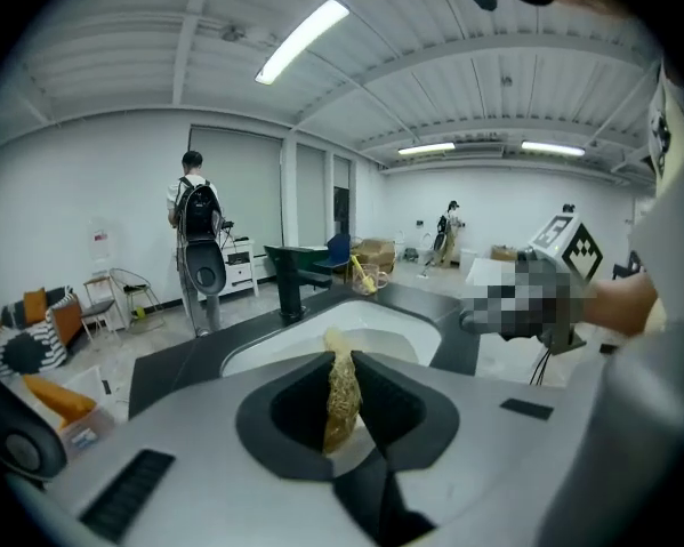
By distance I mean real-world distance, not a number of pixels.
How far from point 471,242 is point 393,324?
4379 millimetres

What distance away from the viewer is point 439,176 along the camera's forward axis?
3.73 m

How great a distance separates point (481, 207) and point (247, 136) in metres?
5.04

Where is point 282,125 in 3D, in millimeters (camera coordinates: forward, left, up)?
(2322, 1021, 2567)

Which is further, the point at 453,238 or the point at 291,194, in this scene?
the point at 453,238

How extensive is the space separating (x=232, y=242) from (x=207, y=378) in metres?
2.26

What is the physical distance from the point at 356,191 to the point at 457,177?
256.0cm

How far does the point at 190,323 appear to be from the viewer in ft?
5.05

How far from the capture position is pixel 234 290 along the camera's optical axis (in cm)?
214.7

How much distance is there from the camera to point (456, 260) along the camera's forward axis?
3.87 metres

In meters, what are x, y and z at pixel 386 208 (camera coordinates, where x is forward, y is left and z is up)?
(4.870, -1.333, 1.942)

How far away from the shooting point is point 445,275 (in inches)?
127.53

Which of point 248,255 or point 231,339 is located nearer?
point 231,339

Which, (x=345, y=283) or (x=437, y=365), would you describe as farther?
(x=345, y=283)

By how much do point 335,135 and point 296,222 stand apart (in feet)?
6.77

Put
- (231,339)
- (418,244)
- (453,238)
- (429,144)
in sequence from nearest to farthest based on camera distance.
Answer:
(231,339)
(429,144)
(453,238)
(418,244)

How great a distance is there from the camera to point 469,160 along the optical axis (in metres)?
2.89

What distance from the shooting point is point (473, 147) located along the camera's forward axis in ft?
8.76

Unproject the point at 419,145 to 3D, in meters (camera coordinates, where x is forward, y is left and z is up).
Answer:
(2.771, -1.547, 2.526)

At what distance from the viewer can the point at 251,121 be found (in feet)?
6.83

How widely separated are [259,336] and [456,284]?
3283 mm

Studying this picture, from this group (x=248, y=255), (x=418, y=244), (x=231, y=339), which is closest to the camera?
(x=231, y=339)

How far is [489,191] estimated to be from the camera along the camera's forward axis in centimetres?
303.1
